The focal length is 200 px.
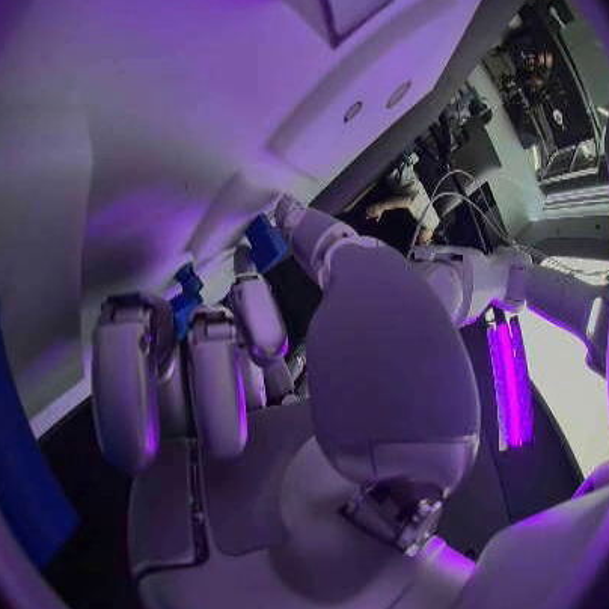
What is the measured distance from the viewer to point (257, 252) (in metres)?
0.133

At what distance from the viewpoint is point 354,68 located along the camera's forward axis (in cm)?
6.1

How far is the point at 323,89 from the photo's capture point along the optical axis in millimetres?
67

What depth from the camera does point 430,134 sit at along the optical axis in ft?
1.708

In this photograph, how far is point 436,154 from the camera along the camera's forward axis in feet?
1.722

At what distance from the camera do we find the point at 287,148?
8.4 centimetres

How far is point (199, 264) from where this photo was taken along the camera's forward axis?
13.5 centimetres

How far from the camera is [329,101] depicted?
0.232 ft

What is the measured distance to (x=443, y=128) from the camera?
44.9 centimetres
